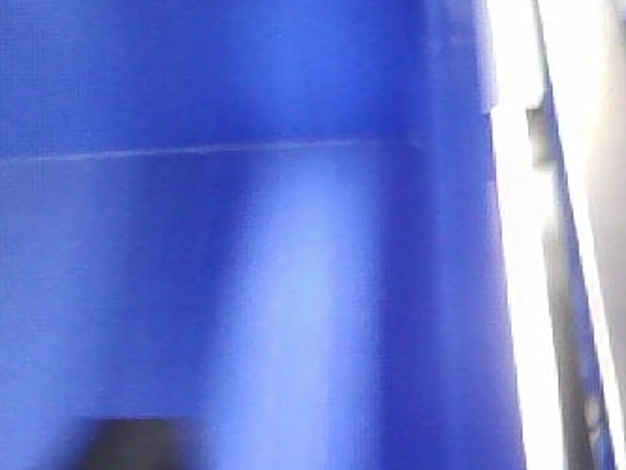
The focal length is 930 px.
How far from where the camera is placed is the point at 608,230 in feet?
1.191

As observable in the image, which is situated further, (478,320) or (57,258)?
(57,258)

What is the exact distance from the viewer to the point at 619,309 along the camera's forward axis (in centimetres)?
33.9

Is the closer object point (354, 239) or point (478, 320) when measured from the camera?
point (478, 320)

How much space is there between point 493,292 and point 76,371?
233 mm

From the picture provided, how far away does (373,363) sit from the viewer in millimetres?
359

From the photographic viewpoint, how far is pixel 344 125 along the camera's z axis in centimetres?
41.7

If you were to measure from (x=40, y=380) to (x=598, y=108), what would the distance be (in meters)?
0.260

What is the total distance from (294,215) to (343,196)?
0.076 ft

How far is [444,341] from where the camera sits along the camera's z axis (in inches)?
6.81

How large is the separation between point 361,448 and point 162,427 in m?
0.235

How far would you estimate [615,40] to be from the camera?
0.440 m

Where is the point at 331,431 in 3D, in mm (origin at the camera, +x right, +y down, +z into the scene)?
(7, 72, 343)

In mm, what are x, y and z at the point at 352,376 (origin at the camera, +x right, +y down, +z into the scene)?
(16, 54, 357)

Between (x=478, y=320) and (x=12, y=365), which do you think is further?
(x=12, y=365)

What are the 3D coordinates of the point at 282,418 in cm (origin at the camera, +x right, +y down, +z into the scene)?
(-1.1, 6.8, 34.9)

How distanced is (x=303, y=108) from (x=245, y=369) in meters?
0.121

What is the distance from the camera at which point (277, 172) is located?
1.372ft

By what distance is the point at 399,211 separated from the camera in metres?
0.396

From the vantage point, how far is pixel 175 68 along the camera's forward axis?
401 millimetres

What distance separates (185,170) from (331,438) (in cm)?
15.0
